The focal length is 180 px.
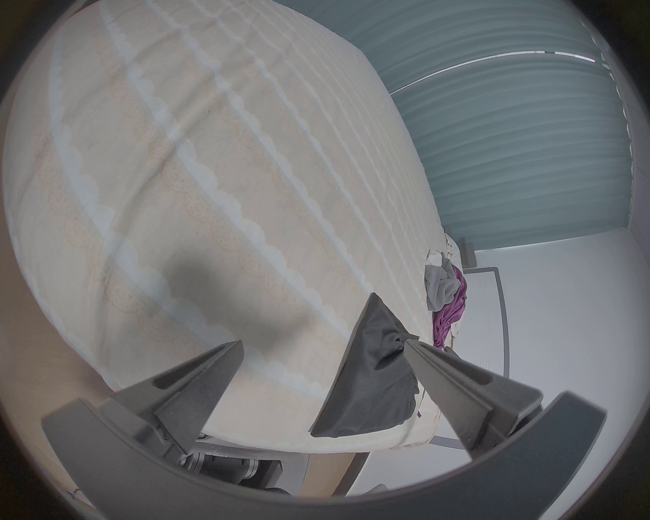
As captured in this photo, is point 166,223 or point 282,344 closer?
point 166,223

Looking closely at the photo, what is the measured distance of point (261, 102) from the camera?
0.147m

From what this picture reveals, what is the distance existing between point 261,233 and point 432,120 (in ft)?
5.325

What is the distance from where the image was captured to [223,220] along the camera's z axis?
118 millimetres

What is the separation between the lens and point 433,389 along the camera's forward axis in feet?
0.200

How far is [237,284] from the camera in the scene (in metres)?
0.122

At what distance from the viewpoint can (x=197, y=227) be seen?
0.341ft

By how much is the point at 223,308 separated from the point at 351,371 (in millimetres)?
162

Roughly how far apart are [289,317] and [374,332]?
138 millimetres

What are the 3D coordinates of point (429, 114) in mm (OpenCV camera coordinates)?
(801, -1118, 972)

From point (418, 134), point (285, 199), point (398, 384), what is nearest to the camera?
point (285, 199)

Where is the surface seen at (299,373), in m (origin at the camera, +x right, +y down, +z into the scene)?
(-0.025, 0.108, 0.150)

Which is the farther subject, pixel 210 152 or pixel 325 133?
pixel 325 133

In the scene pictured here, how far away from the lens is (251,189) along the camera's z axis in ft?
0.451

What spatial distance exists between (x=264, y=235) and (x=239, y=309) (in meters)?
0.063

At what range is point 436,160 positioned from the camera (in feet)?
3.953

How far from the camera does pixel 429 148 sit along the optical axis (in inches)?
45.87

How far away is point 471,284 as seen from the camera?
1.300m

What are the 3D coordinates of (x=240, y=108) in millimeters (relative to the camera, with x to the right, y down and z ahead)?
(-83, -150, 129)

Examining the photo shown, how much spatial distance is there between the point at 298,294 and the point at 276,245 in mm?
50

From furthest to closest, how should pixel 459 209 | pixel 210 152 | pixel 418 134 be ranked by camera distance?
1. pixel 459 209
2. pixel 418 134
3. pixel 210 152

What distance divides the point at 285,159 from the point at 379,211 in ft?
0.692

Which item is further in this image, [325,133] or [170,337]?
[325,133]
